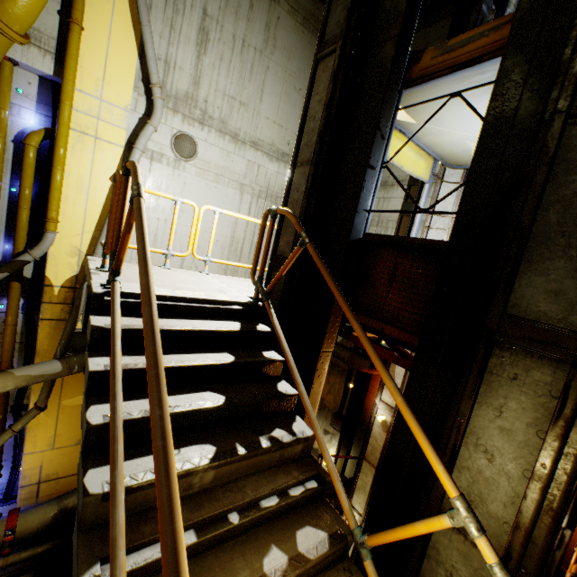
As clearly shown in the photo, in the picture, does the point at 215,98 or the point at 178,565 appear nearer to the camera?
the point at 178,565

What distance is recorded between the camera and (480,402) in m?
2.15

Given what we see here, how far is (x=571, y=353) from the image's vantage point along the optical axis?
1762 millimetres

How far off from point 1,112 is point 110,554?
30.0 feet

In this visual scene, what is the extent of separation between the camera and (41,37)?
6.56 m

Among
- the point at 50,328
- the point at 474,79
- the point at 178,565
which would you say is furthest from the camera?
the point at 50,328

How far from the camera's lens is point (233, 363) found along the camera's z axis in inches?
123

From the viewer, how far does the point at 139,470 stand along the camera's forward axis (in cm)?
210

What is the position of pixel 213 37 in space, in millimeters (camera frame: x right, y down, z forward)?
(-2226, -7425, 8531)

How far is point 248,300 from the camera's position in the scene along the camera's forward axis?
418cm

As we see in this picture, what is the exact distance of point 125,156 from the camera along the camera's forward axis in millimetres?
7977

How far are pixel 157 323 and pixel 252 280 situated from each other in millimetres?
2501

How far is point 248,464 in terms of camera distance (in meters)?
2.56

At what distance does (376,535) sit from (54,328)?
30.1ft

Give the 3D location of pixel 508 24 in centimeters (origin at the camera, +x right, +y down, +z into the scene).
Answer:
(223, -268, 293)

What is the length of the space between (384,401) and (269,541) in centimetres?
559

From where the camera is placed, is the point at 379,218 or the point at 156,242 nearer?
the point at 156,242

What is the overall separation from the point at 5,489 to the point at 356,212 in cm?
1245

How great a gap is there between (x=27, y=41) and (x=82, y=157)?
2.29 meters

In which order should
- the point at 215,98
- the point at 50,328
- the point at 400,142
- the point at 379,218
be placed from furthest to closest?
1. the point at 379,218
2. the point at 215,98
3. the point at 50,328
4. the point at 400,142

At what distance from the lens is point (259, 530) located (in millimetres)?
2355

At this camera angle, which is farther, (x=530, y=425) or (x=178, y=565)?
(x=530, y=425)

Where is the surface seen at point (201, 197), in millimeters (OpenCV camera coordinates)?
(-2837, -2954, 9406)
